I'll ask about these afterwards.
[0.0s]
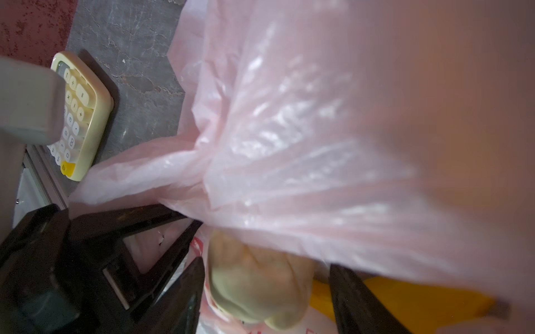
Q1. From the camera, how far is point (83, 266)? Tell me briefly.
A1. Depth: 90 mm.

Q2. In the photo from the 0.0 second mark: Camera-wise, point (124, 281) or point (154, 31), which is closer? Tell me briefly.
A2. That's point (124, 281).

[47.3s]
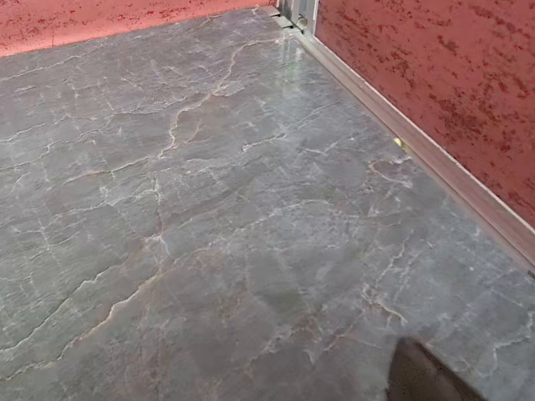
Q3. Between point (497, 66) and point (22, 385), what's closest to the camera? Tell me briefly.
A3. Point (22, 385) is closer to the camera.

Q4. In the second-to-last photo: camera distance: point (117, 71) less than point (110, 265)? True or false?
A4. False

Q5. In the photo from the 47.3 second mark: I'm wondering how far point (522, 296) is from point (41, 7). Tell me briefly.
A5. About 422 mm, straight-line.

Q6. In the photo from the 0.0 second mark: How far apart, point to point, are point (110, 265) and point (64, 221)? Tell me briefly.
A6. 32 mm or so.

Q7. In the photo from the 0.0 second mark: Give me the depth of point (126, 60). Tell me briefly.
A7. Depth: 225 mm.

